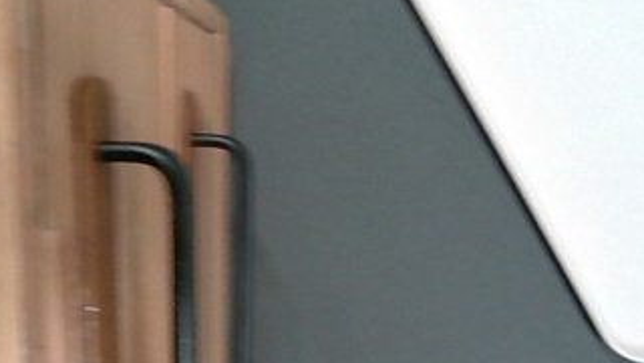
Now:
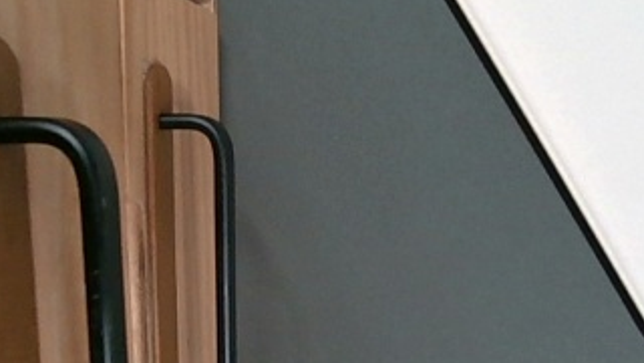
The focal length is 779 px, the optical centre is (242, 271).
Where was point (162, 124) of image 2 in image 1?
[192, 142]
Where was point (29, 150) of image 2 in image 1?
[117, 167]
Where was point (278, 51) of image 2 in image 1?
[280, 77]
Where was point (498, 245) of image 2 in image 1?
[468, 250]
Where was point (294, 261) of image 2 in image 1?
[290, 262]
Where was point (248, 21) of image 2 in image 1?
[253, 50]
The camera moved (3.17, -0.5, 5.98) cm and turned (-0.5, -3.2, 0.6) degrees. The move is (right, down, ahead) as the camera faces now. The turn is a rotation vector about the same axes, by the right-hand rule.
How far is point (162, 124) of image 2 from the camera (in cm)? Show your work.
Same point in image 1: (192, 142)
Lens distortion: small
With the camera's turn undone = (192, 142) rotated by (0.5, 3.2, -0.6) degrees = (234, 136)
Shift in x = 234 − 162 = 72 px
Pixels from centre = 234 − 242 = -8 px
Depth = (focal length × move right − pixels from centre × move ahead) / shift = (779 × 3.17 − (-8) × 5.98) / 72 = (2469.43 − (-47.84)) / 72 = 2517.27 / 72 = 35.0 cm
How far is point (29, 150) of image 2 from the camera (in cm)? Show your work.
Same point in image 1: (117, 167)
Lens distortion: small
With the camera's turn undone = (117, 167) rotated by (0.5, 3.2, -0.6) degrees = (160, 162)
Shift in x = 160 − 29 = 131 px
Pixels from centre = 160 − 242 = -82 px
Depth = (focal length × move right − pixels from centre × move ahead) / shift = (779 × 3.17 − (-82) × 5.98) / 131 = (2469.43 − (-490.36)) / 131 = 2959.79 / 131 = 22.6 cm
